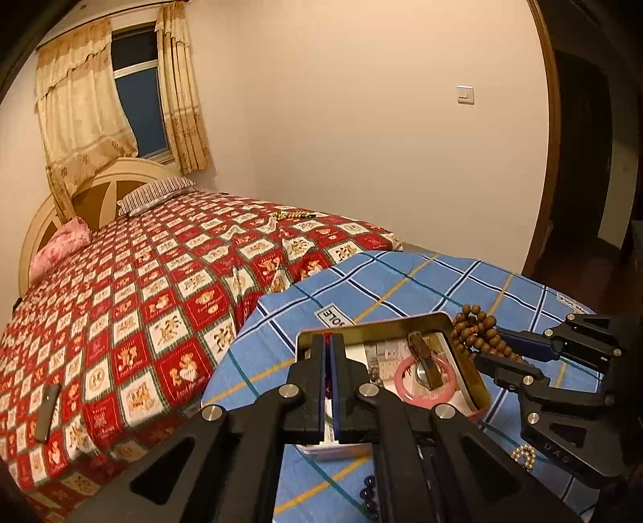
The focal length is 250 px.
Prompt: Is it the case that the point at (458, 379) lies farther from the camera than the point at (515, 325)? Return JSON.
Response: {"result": false}

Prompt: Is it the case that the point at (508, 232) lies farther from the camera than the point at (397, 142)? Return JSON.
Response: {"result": false}

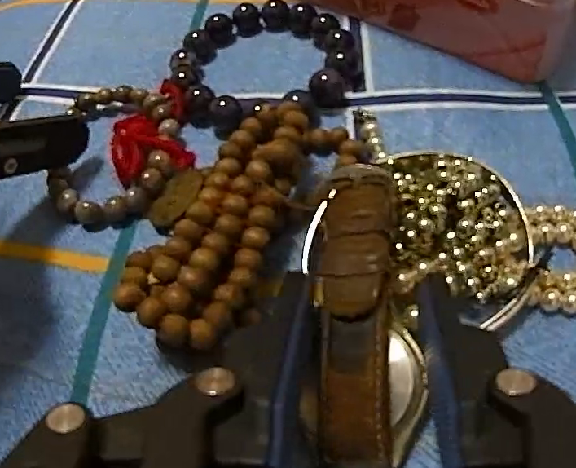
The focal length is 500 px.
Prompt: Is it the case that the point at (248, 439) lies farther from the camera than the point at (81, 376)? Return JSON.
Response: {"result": false}

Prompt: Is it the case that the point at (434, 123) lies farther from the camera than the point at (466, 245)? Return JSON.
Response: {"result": true}

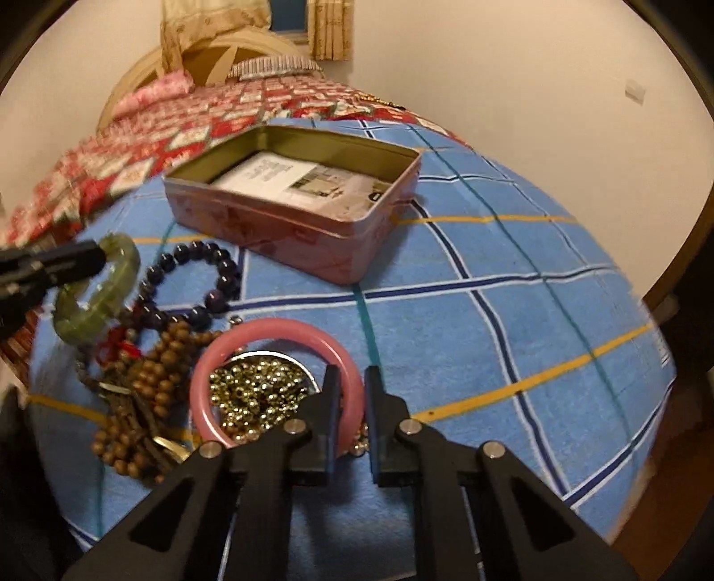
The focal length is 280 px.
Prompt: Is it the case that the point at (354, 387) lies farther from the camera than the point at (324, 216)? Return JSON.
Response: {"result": false}

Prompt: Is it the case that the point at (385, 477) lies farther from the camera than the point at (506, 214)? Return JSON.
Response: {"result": false}

